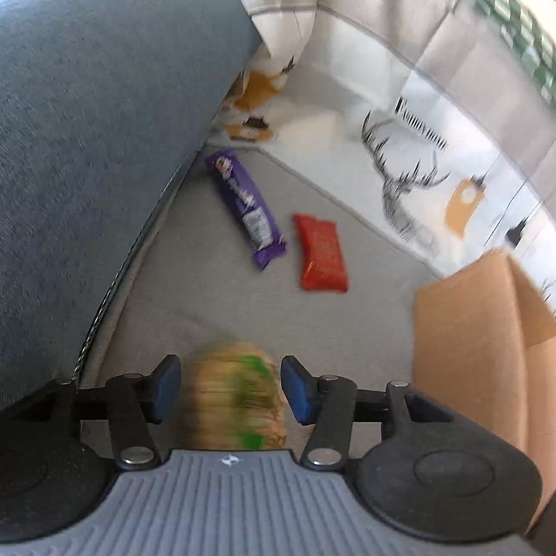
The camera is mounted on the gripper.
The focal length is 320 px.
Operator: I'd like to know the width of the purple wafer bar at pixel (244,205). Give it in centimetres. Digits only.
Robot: 3.0
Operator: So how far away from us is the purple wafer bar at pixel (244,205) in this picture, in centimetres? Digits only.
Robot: 26.1
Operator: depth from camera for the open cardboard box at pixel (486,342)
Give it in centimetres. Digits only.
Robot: 21.4
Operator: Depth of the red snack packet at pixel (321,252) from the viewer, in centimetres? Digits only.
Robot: 28.3
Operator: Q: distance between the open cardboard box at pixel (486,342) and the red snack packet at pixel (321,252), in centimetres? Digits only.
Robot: 18.1
